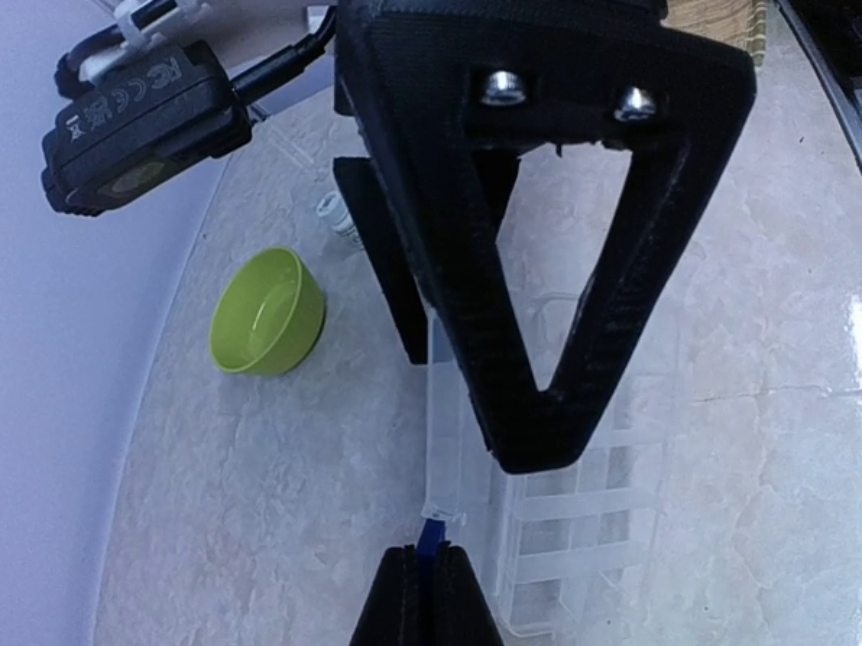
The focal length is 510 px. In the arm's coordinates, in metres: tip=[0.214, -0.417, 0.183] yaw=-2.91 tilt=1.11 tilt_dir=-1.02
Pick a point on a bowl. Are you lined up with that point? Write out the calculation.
Bowl: at (268, 317)
Spot straight below the gripper: (612, 572)
Gap right in the image ≈ -0.254 m
Gap up in the image ≈ 0.229 m
Image right, in the arm's axes = (cos(yaw), sin(yaw)) = (cos(-2.91), sin(-2.91)) = (-0.973, -0.230)
Image up, in the arm's axes = (-sin(yaw), cos(yaw)) = (0.230, -0.973)
Move = gap right · image right + gap up · image up = -0.254 · (-0.973, -0.230) + 0.229 · (0.230, -0.973) = (0.300, -0.164) m
Goal = tip + move = (0.214, -0.417) + (0.300, -0.164) = (0.514, -0.581) m
Distance to move = √(0.300² + (-0.164)²) = 0.342 m
Lined up (within 0.02 m)? 0.342 ≥ 0.02, so no
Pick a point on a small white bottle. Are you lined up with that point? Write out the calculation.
Small white bottle: at (333, 218)
Spot straight below the gripper: (612, 572)
Gap right in the image ≈ -0.156 m
Gap up in the image ≈ 0.272 m
Image right, in the arm's axes = (cos(yaw), sin(yaw)) = (cos(-2.91), sin(-2.91)) = (-0.973, -0.230)
Image up, in the arm's axes = (-sin(yaw), cos(yaw)) = (0.230, -0.973)
Move = gap right · image right + gap up · image up = -0.156 · (-0.973, -0.230) + 0.272 · (0.230, -0.973) = (0.214, -0.229) m
Goal = tip + move = (0.214, -0.417) + (0.214, -0.229) = (0.428, -0.646) m
Distance to move = √(0.214² + (-0.229)²) = 0.313 m
Lined up (within 0.02 m)? 0.313 ≥ 0.02, so no
